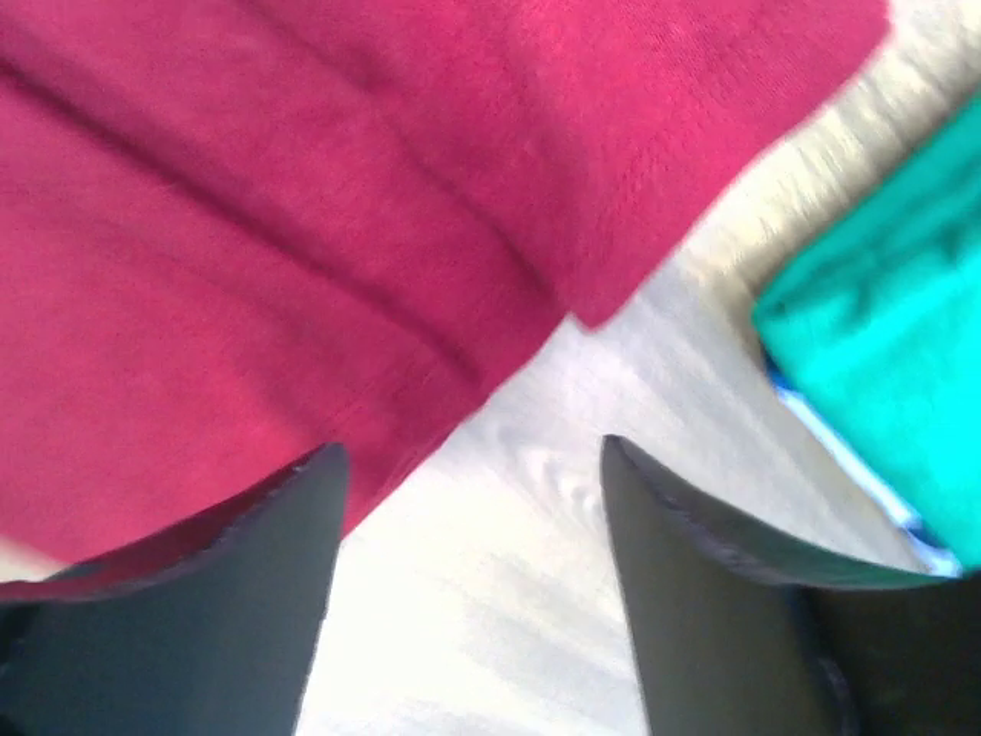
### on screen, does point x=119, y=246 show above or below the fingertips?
Point x=119, y=246 appears above the fingertips in the image.

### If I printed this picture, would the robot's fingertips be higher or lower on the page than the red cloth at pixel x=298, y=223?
The robot's fingertips are lower in the picture.

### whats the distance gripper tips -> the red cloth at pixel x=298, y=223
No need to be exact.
7 cm from the fingertips.

